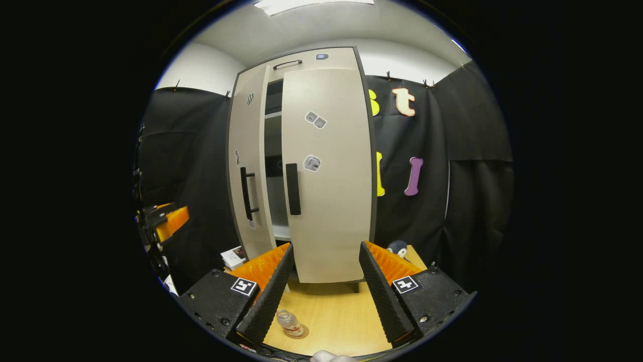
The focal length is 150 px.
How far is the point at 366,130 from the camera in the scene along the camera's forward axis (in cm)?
35.6

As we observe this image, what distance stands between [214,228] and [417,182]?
1.472 m

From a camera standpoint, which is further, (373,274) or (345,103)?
(345,103)

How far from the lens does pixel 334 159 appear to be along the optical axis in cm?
36.9

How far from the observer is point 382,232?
3.073ft

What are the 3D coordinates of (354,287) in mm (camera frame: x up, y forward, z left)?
(-452, 507, -140)

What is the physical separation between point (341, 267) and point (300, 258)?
13.3 cm

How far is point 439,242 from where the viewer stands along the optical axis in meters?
0.876

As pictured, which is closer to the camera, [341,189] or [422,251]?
[341,189]

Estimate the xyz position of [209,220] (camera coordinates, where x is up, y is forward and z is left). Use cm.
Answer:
(-22.6, 85.1, 81.8)

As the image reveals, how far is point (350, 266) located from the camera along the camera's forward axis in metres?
0.422

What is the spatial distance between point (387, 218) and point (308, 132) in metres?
0.814

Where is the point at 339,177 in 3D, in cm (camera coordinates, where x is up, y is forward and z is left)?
(4.3, 37.8, -4.5)

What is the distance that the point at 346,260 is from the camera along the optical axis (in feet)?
1.374

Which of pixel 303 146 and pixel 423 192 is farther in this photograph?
pixel 423 192

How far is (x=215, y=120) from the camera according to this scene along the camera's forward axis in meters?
0.754

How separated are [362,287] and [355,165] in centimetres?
55.5

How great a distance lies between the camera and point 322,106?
0.336 m

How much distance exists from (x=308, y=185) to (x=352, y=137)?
182 mm

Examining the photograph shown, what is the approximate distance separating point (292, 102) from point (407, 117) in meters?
0.834

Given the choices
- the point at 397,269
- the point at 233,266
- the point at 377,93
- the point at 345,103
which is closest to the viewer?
the point at 397,269

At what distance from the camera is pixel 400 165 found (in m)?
0.843

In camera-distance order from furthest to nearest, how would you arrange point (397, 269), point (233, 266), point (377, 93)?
point (377, 93) → point (233, 266) → point (397, 269)
